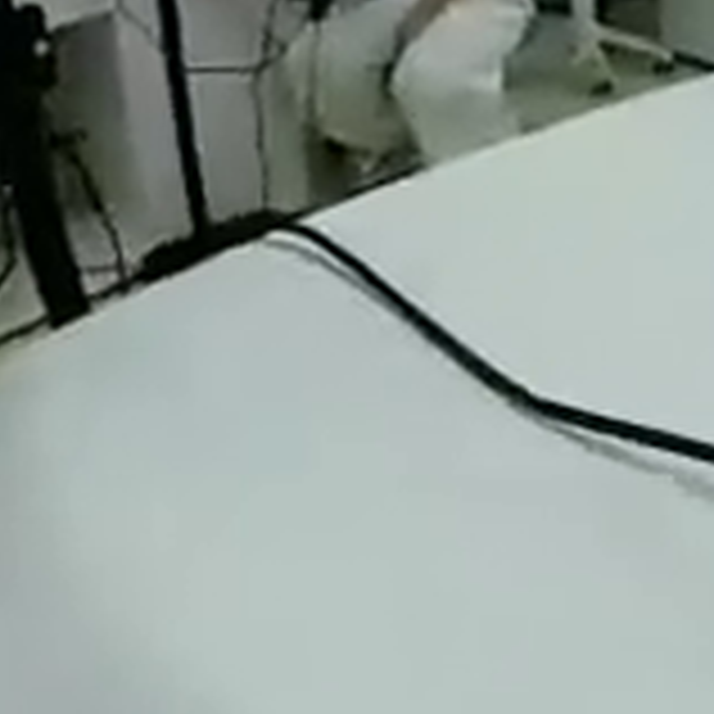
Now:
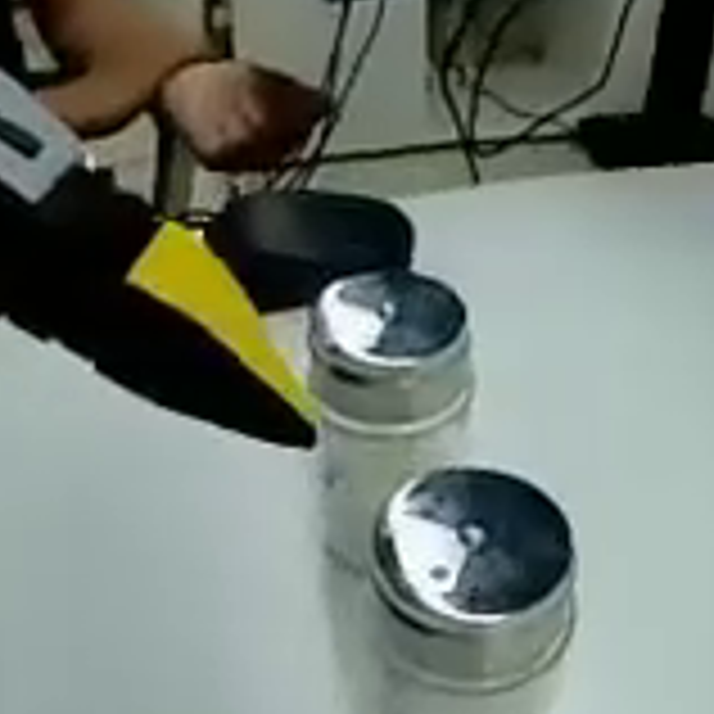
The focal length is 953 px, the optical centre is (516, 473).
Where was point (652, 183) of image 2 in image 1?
out of view
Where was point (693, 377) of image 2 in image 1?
out of view
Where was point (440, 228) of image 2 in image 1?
out of view
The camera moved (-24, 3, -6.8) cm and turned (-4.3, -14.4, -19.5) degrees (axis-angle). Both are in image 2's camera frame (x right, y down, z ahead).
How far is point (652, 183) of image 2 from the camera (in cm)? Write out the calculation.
Same point in image 1: out of view, so can't triangulate
Depth by eye ≈ 49.1 cm
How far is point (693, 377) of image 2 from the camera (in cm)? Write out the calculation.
Same point in image 1: out of view, so can't triangulate
Depth by eye ≈ 37.9 cm
